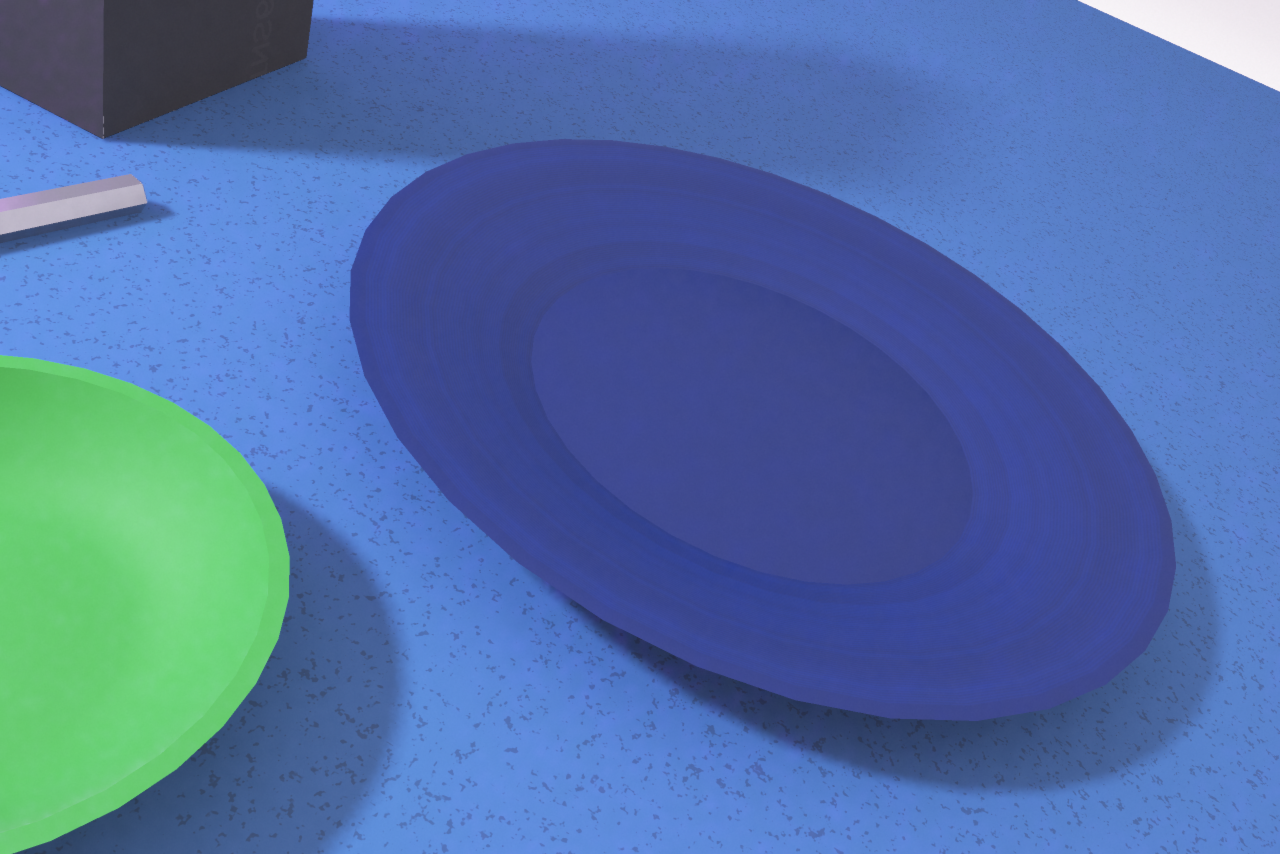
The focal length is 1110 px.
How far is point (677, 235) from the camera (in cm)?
30.8
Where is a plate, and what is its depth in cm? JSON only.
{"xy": [762, 429], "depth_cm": 25.9}
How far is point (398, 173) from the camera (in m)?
0.304
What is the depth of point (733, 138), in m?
0.392
